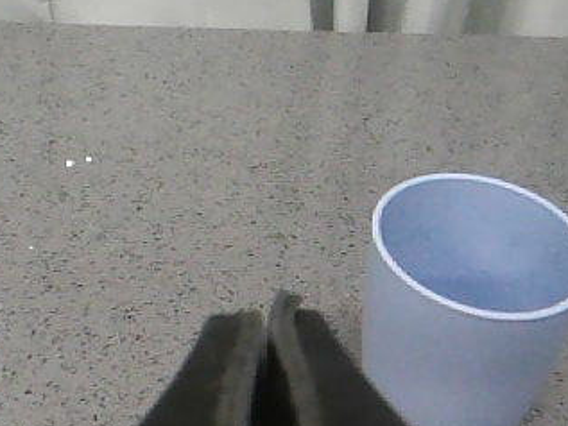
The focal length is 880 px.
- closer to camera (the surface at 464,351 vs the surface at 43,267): The surface at 464,351
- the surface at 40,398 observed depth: 14.7 in
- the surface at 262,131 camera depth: 21.6 in
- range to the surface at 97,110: 21.7 in
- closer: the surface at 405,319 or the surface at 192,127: The surface at 405,319
